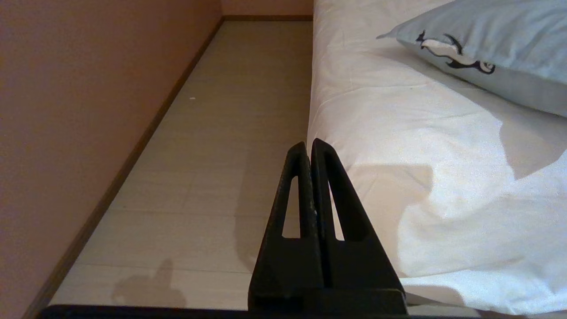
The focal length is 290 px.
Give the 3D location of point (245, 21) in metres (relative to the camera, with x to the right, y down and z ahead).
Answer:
(-0.304, -1.094, 2.231)

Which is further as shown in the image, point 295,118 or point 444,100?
point 295,118

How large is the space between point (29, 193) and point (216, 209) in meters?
0.524

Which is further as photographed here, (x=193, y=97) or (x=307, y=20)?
(x=307, y=20)

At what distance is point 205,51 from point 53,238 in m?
1.444

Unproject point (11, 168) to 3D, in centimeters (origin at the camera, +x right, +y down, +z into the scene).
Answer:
(-68.4, 1.5, 71.1)

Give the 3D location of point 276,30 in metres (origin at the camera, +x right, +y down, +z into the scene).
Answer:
(-0.062, -0.960, 2.091)

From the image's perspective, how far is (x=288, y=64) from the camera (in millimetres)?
1731

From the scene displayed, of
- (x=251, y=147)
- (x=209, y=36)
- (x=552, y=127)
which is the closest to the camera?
(x=552, y=127)

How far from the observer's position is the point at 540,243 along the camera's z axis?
41.7cm

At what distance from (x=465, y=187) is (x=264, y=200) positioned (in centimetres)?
75.4

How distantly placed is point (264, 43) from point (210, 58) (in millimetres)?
388

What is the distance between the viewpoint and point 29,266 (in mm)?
773

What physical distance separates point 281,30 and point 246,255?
5.654 ft

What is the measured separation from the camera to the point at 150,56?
129.9cm

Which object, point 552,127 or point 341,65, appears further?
point 341,65

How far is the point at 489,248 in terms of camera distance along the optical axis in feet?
1.414

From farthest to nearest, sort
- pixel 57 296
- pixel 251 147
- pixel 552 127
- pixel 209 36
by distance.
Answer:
pixel 209 36, pixel 251 147, pixel 57 296, pixel 552 127

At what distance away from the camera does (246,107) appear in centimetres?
144.8

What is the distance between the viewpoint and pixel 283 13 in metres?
2.356

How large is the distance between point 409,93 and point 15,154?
922mm

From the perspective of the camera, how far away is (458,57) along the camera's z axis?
41.5 cm

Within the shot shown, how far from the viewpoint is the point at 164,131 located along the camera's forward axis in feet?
4.426
